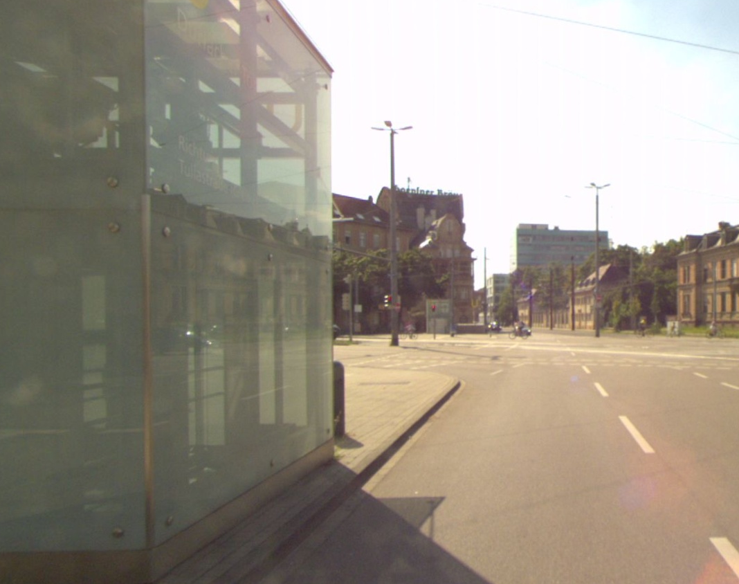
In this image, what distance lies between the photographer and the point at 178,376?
428 cm

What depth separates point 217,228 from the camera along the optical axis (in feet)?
15.7

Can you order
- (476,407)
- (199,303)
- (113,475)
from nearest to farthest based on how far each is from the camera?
(113,475)
(199,303)
(476,407)

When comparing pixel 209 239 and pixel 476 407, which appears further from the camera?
pixel 476 407

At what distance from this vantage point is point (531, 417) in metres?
10.7

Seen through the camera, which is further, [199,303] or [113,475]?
[199,303]

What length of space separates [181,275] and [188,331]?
0.35 m

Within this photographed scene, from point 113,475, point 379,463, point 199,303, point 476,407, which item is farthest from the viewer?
point 476,407

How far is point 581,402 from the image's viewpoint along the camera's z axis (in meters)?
12.3

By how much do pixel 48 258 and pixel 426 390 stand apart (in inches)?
463

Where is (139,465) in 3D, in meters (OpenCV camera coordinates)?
(-1.16, 0.96, 3.89)

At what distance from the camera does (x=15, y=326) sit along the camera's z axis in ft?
13.4

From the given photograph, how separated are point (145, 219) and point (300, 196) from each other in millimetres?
2523

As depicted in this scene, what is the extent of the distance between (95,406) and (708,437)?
7.31 meters

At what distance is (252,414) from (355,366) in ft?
70.0

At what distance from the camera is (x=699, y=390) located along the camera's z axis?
43.0 feet

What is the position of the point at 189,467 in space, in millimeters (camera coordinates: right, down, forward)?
(-1039, 1116, 4388)

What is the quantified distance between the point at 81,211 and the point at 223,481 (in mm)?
1993

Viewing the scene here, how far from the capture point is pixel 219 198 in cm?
486

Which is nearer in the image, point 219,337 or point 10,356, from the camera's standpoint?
point 10,356

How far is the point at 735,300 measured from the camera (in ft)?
229

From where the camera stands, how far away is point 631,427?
9.03 m

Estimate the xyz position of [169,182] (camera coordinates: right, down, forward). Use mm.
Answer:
(-1083, -634, 4257)
